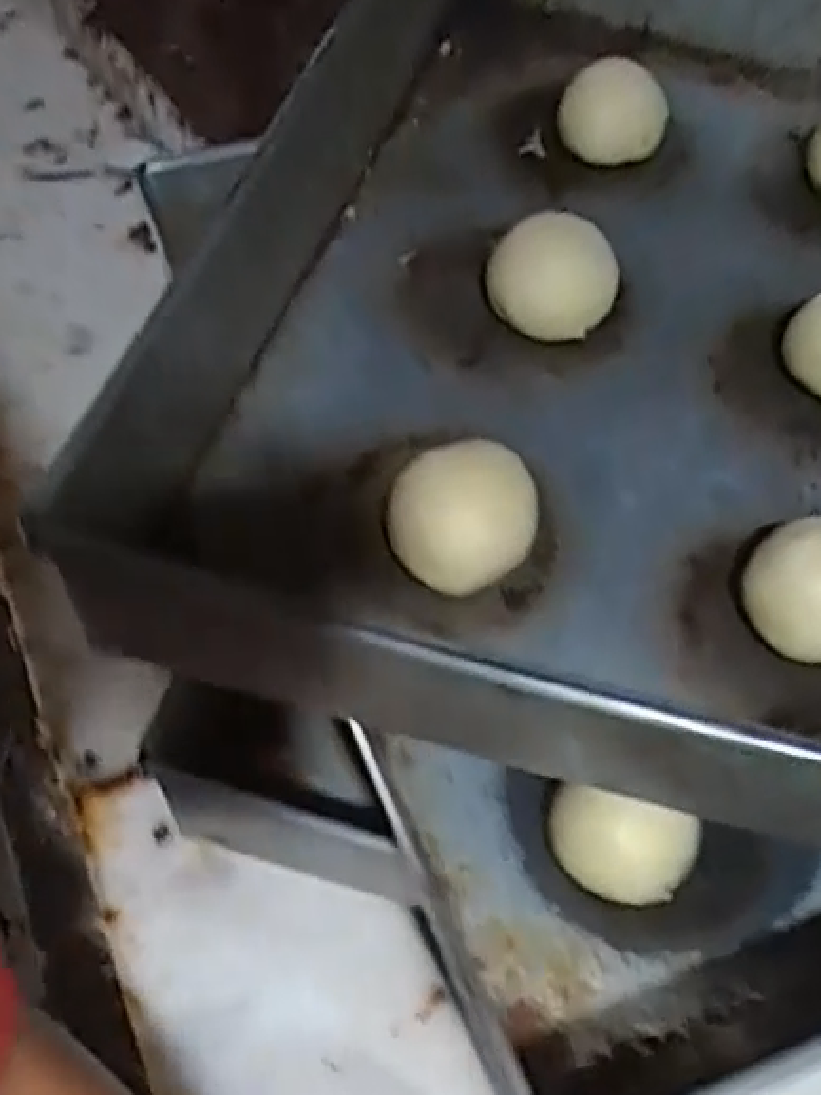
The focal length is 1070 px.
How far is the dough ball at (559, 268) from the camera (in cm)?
39.4
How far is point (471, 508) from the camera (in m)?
0.314
